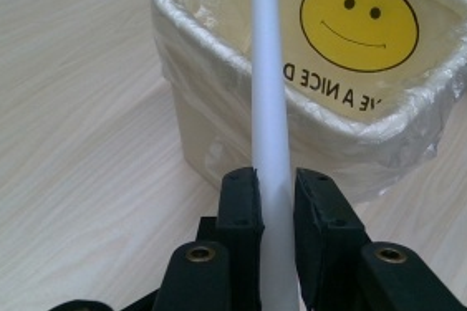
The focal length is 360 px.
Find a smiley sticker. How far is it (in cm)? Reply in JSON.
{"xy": [358, 15], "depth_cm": 26.7}
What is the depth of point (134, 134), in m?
0.324
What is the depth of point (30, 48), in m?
0.371
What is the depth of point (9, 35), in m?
0.379
